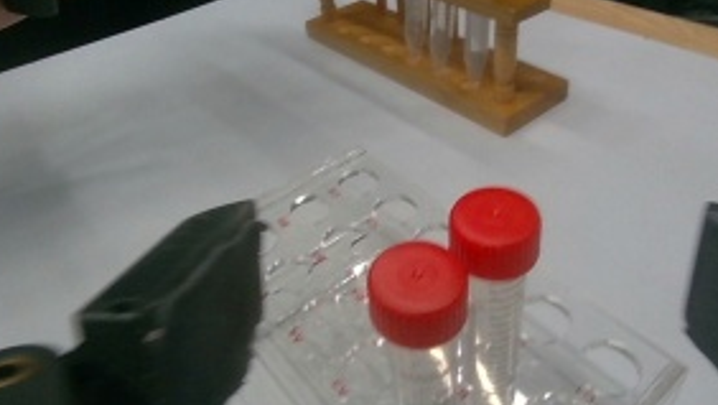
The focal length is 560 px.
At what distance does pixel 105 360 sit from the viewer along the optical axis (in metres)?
0.068

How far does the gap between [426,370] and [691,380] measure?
160mm

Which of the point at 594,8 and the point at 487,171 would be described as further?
the point at 594,8

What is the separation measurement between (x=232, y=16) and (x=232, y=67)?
11.6 cm

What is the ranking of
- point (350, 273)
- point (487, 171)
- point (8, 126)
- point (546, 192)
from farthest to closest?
point (8, 126)
point (487, 171)
point (546, 192)
point (350, 273)

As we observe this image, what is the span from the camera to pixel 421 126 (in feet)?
1.249

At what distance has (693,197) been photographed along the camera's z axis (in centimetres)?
29.2

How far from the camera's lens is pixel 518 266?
4.68 inches

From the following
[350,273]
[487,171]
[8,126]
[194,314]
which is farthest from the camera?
[8,126]

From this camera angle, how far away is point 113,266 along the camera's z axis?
12.56 inches

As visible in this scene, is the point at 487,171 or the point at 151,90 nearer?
the point at 487,171

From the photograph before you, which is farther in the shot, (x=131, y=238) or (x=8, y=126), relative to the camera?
(x=8, y=126)

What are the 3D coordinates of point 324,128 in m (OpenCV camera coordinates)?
(-0.023, -0.052, 0.395)

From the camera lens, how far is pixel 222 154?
38.7 centimetres

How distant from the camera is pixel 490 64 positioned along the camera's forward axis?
1.312ft

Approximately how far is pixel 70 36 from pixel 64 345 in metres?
0.574

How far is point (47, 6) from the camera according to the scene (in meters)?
0.320

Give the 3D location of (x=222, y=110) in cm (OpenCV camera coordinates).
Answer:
(-10.1, -6.9, 43.1)

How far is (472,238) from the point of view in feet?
0.389

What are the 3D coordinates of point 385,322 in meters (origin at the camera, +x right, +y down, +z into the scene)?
(0.006, 0.023, 0.109)

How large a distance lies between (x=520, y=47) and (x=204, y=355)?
43.1cm

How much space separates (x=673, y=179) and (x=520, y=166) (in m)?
0.089

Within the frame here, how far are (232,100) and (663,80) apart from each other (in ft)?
1.068
